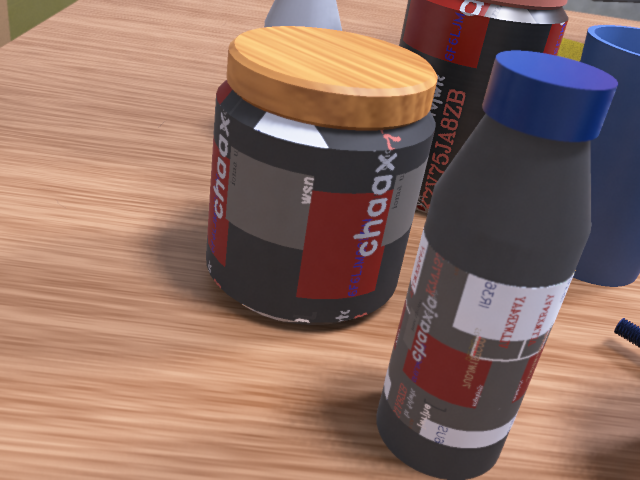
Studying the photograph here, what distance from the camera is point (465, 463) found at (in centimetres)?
20.8

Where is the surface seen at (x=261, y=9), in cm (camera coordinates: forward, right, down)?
(73.3, -6.4, -25.4)

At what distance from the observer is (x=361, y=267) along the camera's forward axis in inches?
9.97

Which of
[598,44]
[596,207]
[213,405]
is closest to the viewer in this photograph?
[213,405]

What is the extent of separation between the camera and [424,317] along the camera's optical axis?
191 millimetres

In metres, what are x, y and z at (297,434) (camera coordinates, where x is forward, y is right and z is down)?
(0.219, -0.007, 0.064)

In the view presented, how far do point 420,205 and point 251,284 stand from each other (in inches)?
5.36

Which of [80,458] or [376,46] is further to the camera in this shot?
[376,46]

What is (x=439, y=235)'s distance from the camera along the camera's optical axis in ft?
0.59

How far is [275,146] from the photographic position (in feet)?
0.74

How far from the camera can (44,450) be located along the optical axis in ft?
0.66

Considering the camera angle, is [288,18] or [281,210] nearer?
[281,210]

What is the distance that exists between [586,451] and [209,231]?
164 mm

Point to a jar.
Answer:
[316,171]

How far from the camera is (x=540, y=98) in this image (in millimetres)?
155

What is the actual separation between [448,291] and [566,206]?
0.125ft

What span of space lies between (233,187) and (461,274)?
0.10 metres

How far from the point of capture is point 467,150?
175mm
